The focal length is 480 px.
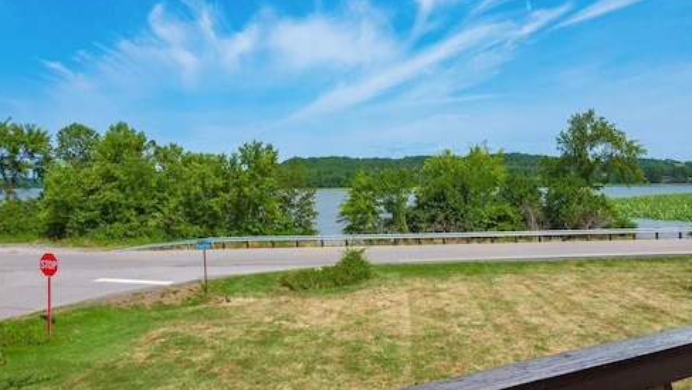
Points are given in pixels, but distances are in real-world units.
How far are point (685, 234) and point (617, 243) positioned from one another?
340 centimetres

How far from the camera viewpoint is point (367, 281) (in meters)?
12.0

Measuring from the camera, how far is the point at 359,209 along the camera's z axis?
19.7 meters

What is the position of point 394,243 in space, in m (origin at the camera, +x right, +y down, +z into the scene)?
(1.85, 1.82, 18.13)

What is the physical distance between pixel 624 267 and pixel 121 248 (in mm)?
16518

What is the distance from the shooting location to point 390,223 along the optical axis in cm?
1999

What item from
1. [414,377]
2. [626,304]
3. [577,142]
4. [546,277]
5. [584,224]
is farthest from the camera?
[577,142]

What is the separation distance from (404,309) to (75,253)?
1321 centimetres

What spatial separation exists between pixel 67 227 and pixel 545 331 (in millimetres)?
19755

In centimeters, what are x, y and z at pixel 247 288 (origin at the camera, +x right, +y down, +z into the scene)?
(-232, 221, 1143)

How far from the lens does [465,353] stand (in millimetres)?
6951

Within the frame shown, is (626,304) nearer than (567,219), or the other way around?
(626,304)

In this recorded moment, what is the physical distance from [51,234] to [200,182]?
23.5 feet

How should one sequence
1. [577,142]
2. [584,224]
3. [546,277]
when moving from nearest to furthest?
[546,277] → [584,224] → [577,142]

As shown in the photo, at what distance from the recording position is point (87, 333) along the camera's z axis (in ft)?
27.1

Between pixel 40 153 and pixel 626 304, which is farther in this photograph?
pixel 40 153

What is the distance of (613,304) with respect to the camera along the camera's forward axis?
926 cm

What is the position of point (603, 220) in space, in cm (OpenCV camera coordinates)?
(1091, 108, 2020)

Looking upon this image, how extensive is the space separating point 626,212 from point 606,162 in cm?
333

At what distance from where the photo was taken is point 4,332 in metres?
4.51

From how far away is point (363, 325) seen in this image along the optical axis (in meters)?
8.49

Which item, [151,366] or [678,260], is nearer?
[151,366]

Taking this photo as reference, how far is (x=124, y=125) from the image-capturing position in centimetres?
2422
